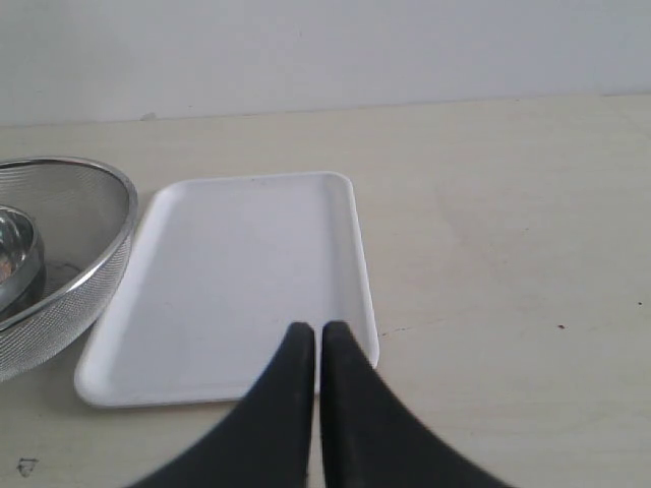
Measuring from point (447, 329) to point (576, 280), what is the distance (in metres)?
0.115

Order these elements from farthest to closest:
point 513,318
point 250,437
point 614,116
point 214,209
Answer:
point 614,116
point 214,209
point 513,318
point 250,437

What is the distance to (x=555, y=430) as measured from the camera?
28.4 centimetres

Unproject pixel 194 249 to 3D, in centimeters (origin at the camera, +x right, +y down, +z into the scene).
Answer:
(-11.1, 2.4, 43.5)

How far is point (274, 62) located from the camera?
0.620m

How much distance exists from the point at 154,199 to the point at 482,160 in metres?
0.341

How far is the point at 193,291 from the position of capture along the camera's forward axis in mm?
393

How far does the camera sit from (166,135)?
2.048 feet

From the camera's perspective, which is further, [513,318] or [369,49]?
[369,49]

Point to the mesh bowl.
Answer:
(72,254)

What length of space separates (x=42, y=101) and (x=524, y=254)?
1.976 ft

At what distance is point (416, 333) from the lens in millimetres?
346

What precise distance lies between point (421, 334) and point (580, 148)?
1.086 ft

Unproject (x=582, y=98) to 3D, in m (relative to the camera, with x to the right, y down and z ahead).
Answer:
(0.335, -0.161, 0.654)

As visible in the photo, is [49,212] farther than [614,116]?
No

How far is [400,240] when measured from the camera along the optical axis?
0.432m

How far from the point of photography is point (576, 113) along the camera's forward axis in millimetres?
618

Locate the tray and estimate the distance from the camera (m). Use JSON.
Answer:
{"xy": [235, 276], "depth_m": 0.404}

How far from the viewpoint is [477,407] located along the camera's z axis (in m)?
0.298
